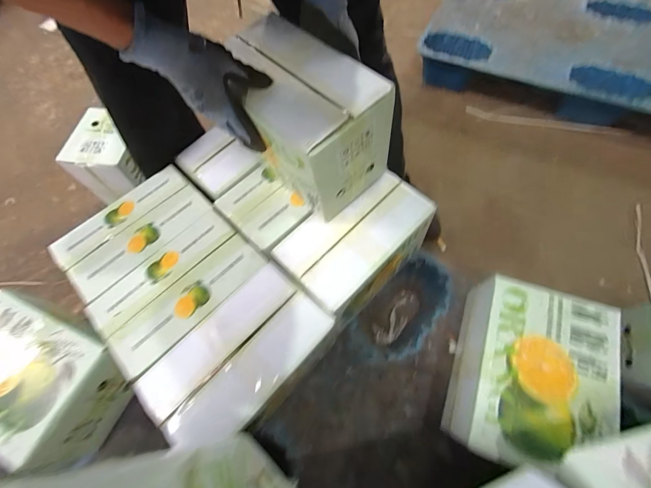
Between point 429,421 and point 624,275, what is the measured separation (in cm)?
70.2

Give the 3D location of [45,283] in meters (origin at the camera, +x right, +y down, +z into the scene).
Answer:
(-0.811, 0.114, 0.867)

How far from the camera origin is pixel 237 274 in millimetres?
493

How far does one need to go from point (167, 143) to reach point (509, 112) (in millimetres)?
1104

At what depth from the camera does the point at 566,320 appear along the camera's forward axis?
1.509 feet

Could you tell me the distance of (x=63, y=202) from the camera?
3.307 ft

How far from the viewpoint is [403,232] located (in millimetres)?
508

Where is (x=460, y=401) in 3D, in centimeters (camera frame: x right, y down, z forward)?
(21.0, 24.6, 46.8)

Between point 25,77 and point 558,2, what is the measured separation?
7.206 ft

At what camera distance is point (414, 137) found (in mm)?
997

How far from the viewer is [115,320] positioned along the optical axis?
46.7cm

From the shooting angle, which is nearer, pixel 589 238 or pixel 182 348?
pixel 182 348

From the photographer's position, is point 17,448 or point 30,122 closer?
point 17,448

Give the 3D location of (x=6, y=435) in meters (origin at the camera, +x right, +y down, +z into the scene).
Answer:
(-0.468, 0.281, 0.439)

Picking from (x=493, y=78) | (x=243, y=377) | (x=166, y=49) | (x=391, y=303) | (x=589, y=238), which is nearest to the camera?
(x=166, y=49)

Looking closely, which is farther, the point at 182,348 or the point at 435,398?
the point at 435,398

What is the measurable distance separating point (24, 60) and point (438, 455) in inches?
84.32

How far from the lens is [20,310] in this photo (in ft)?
1.716

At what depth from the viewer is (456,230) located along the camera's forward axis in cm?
86.8

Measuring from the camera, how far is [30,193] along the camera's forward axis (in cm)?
103.7

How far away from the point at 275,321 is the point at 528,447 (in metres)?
0.376

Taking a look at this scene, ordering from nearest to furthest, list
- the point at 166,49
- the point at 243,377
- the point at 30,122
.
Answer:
the point at 166,49, the point at 243,377, the point at 30,122

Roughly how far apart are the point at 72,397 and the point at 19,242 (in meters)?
0.784
